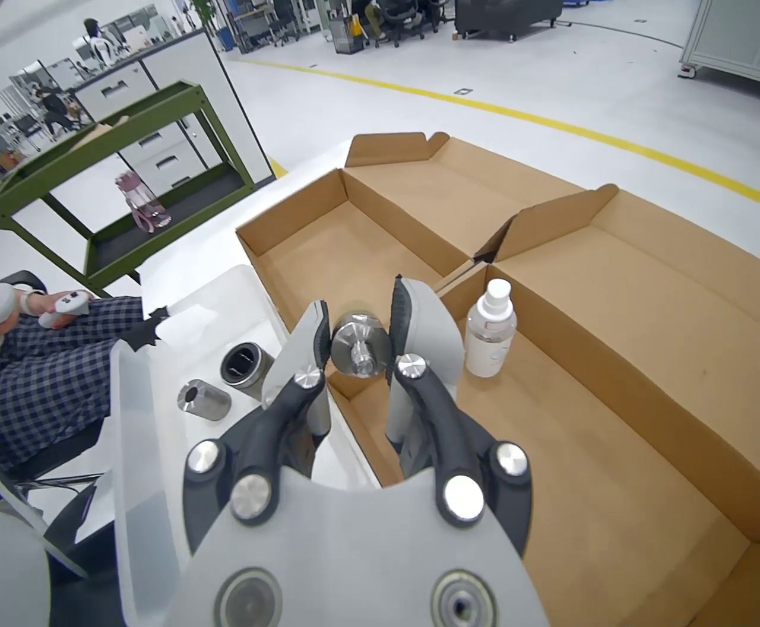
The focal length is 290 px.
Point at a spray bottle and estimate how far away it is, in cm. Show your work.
Pixel: (490, 332)
Edges: (466, 325), (516, 331)
Apparent size = √((516 − 466)² + (331 − 325)²) = 50 px
Real size ≈ 3.9 cm
Depth = focal length × real size / apparent size = 290 × 3.9 / 50 = 22.6 cm
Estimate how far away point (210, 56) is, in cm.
148.3
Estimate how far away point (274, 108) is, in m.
3.00
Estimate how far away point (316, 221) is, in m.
0.53
